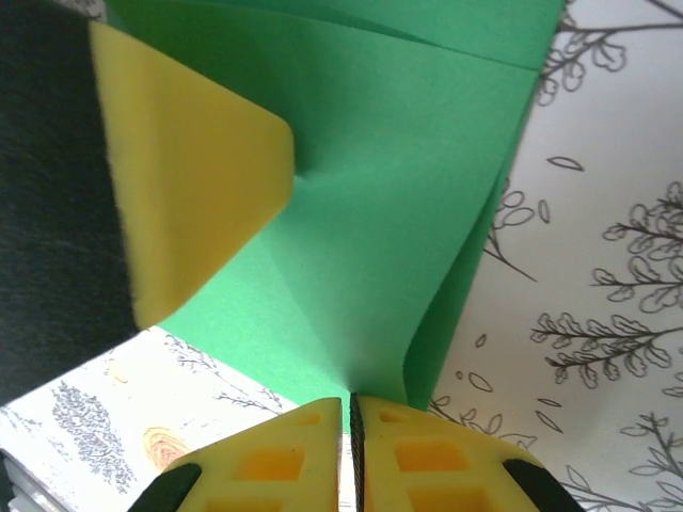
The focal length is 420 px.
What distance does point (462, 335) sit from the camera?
0.268ft

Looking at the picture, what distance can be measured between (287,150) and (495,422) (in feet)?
0.224

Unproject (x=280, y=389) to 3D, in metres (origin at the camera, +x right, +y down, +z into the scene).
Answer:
(-0.017, 0.036, 0.112)

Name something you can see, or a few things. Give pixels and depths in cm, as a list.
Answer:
- sheet [374,235]: 8.1 cm

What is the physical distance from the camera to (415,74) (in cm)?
6.7

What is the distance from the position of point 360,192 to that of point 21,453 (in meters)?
0.297

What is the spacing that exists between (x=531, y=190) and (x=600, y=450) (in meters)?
0.051

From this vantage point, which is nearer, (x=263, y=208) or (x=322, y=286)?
(x=263, y=208)

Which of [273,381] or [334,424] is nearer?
[334,424]

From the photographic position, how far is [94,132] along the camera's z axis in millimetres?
44

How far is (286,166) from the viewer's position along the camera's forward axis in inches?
3.02

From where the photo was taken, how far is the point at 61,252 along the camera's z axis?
45 millimetres

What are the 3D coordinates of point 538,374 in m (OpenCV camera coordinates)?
(0.036, 0.022, 0.077)

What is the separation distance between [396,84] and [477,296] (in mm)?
40

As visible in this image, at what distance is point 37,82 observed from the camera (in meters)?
0.040

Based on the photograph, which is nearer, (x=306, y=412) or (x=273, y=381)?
(x=306, y=412)

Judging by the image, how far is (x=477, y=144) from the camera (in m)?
0.067

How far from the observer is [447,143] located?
0.069 m
